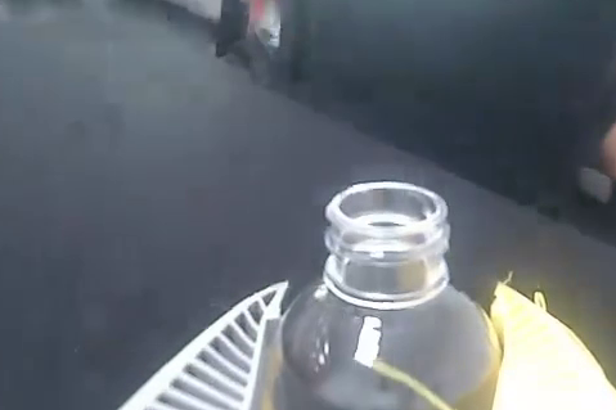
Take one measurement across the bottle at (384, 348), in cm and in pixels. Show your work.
True span ~ 4.2 cm
Opposite edges: (274, 348), (498, 348)
Span in pixels = 498 - 274 = 224 px
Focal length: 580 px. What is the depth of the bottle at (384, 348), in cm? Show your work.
Depth = focal length * true span / span in pixels = 580 * 4.2 / 224 = 10.9 cm
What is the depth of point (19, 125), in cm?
35.0
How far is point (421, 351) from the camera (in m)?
0.100
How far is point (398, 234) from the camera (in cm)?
10.0
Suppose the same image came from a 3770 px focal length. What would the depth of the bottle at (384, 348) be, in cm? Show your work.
Depth = focal length * true span / span in pixels = 3770 * 4.2 / 224 = 70.7 cm
